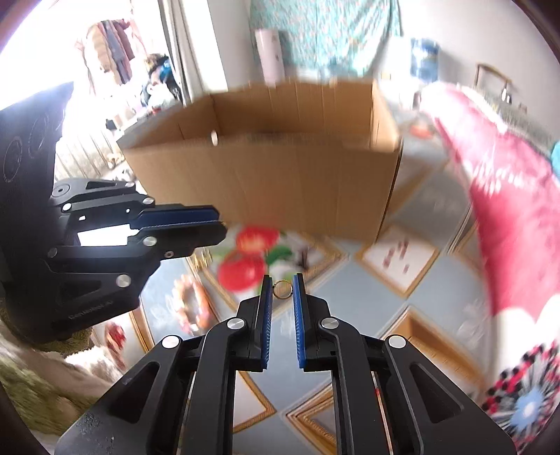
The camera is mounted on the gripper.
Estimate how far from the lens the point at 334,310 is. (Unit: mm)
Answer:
I'd say 166 mm.
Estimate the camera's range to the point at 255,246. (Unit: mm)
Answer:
221 mm from the camera.
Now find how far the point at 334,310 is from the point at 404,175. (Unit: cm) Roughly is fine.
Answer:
Looks like 20 cm.
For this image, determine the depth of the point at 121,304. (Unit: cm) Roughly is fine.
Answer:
That's 7 cm.
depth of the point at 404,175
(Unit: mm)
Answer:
It's 253 mm away.
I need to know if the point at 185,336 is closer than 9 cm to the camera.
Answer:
nope
